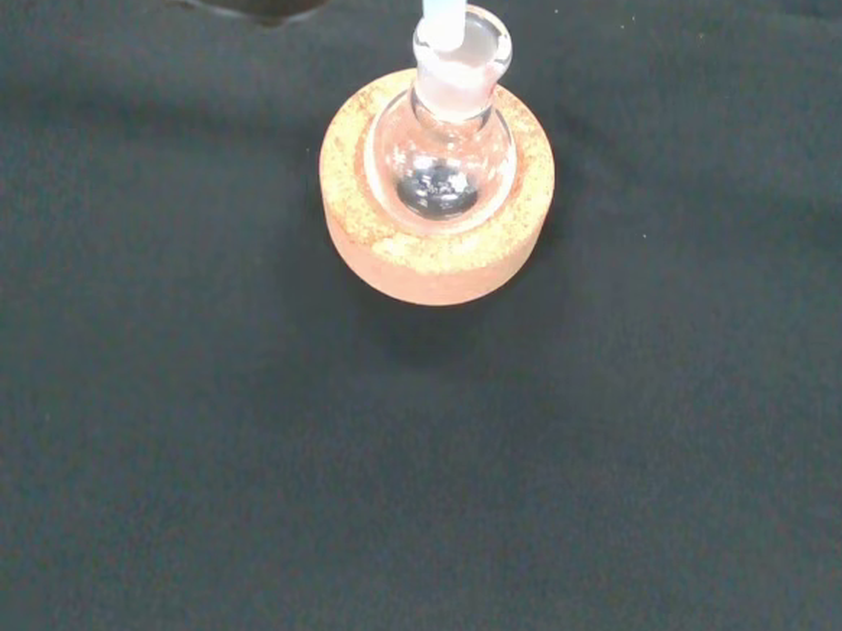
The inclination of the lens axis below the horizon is 71°.
